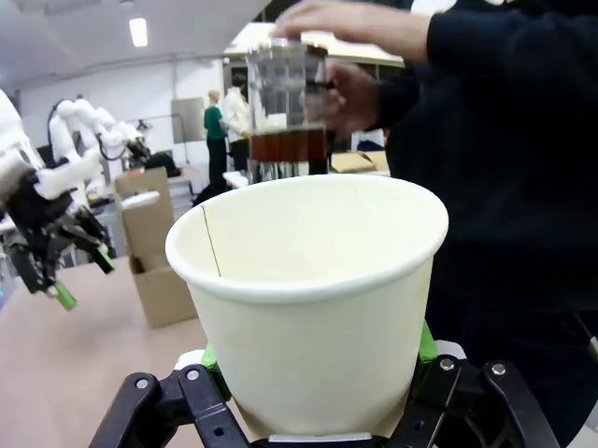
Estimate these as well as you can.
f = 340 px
Q: What's the distance between point (220, 165) and point (159, 231)? I need it in cm.
A: 414.3 cm
Q: What's the distance between point (94, 71) and point (161, 289)? I need it in cm.
A: 618.4 cm
Q: What's the distance between point (127, 224) and point (68, 232)? I need it in cm.
A: 12.9 cm
Q: How far from the camera would you say point (68, 232) is? I need it in cm.
A: 37.3 cm
Q: Under 20 cm from the camera, point (65, 248)?
A: nope
Q: What distance is point (127, 224) from the camera at? I need it in cm.
A: 49.9 cm
Q: From where the camera is, is point (161, 289) the more distant one compared to point (220, 165)?
A: nope
Q: What distance separates point (94, 71) from the camera? I need it in cm.
A: 474.5 cm
